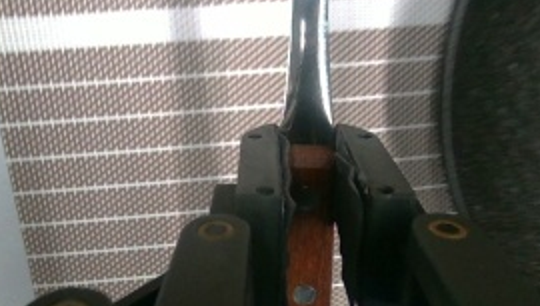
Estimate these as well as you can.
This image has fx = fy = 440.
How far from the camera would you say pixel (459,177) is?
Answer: Looks like 151 mm.
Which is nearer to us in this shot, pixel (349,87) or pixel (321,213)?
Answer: Looks like pixel (321,213).
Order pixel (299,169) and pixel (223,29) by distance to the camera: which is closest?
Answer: Pixel (299,169) is closer to the camera.
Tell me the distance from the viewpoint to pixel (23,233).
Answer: Pixel (23,233) sits about 162 mm away.
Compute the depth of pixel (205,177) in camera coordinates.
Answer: The camera is 163 mm from pixel (205,177).
